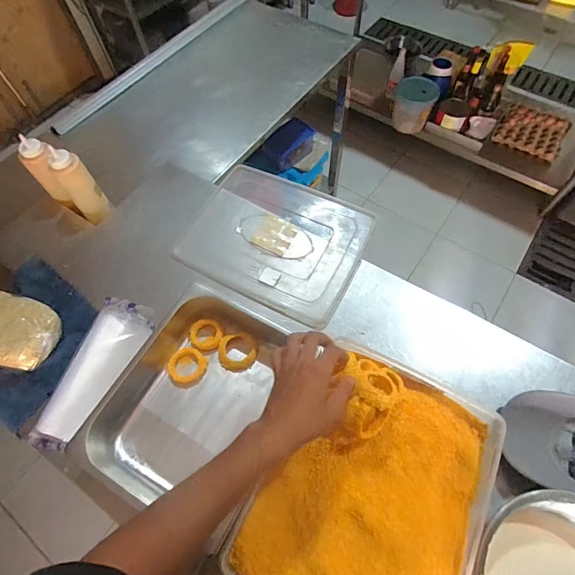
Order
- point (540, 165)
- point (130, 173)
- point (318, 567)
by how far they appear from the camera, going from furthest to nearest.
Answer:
point (540, 165)
point (130, 173)
point (318, 567)

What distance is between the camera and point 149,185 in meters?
0.831

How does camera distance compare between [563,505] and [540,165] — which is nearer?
[563,505]

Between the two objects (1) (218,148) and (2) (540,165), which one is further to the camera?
(2) (540,165)

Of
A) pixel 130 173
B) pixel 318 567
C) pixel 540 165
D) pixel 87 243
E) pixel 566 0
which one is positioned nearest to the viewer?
pixel 318 567

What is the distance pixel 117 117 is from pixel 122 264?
2.229 feet

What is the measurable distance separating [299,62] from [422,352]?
100.4cm

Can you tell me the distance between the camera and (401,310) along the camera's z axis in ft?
2.193

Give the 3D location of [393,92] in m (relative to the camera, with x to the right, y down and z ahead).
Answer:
(0.568, -1.043, 1.921)

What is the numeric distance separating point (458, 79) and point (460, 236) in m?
0.827

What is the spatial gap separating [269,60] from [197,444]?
1139mm

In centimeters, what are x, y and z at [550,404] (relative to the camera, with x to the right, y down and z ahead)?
(41.6, 18.5, 56.6)

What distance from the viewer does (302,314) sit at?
2.197 ft

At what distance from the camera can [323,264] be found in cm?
72.1

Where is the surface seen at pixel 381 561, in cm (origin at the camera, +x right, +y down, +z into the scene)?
(11.9, 34.8, 45.4)

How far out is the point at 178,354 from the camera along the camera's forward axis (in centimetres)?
63.2

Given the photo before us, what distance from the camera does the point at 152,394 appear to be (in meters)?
0.606

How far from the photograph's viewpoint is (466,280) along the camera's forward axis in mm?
1607

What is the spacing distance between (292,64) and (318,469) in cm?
115.6

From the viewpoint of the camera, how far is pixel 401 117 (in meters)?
1.894

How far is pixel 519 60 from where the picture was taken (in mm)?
1739

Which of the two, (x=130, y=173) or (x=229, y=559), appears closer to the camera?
(x=229, y=559)

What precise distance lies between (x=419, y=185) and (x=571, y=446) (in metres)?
1.498
